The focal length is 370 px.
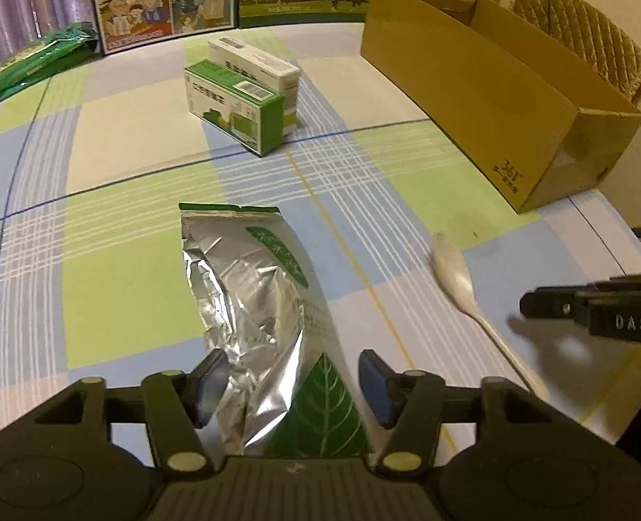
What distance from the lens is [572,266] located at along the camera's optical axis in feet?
0.99

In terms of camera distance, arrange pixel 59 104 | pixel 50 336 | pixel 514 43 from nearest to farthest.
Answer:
pixel 50 336 < pixel 59 104 < pixel 514 43

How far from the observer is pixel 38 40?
37.2 cm

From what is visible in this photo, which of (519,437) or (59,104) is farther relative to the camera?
(59,104)

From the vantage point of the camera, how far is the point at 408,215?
30.8cm

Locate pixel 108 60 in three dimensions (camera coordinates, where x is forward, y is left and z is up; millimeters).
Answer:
(426, 311, 304)

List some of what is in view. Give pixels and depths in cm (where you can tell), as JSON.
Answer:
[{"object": "checked tablecloth", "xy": [101, 228], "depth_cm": 26.1}, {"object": "silver foil pouch", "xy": [259, 312]}]

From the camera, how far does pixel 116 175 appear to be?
0.30m

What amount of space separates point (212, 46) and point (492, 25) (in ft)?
1.43

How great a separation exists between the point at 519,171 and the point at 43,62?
636 millimetres

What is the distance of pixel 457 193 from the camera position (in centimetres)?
33.4

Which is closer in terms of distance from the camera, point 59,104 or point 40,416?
point 40,416

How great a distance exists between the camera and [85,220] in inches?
10.40

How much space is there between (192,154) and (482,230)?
0.907ft

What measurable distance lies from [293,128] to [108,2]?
36.6 centimetres

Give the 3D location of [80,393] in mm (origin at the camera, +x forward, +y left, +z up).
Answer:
(76, 62, -34)

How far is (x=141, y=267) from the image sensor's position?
0.25m

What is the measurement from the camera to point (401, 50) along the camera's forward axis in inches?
15.77
